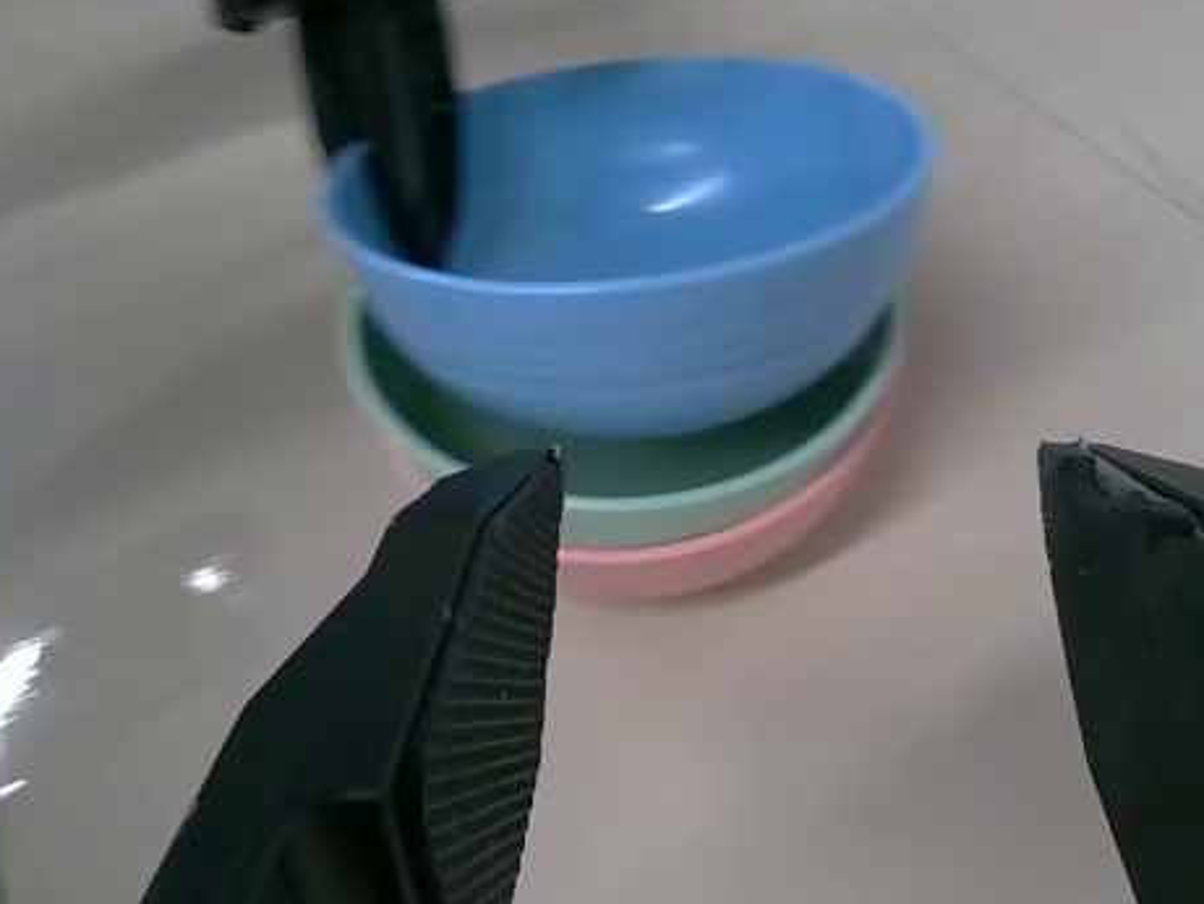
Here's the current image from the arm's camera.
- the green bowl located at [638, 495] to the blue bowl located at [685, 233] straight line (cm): 8
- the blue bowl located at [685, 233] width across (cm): 12
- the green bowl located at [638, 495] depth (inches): 9
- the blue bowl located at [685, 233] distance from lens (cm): 28
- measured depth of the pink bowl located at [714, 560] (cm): 23
